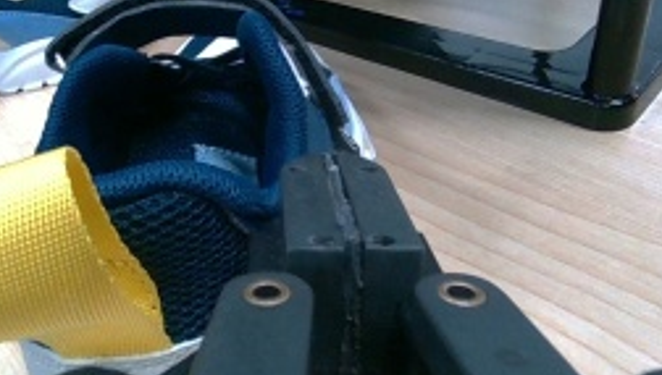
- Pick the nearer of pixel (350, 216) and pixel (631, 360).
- Pixel (350, 216)
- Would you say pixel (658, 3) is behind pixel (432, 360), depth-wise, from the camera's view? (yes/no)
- Yes
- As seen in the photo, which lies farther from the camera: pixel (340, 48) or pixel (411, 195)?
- Pixel (340, 48)
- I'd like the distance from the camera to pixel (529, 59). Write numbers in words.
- Ten inches
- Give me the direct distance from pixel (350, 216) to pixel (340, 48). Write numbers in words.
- Nine inches
